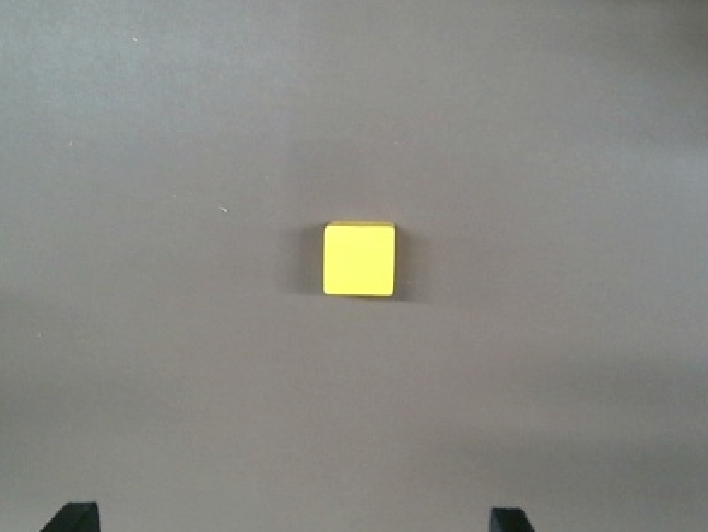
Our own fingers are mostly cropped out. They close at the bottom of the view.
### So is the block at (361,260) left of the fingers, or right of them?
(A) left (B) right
B

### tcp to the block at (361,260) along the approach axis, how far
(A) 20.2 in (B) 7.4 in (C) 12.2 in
C

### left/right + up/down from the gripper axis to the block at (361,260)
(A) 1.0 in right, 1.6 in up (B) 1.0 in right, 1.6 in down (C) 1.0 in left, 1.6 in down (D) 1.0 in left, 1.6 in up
A

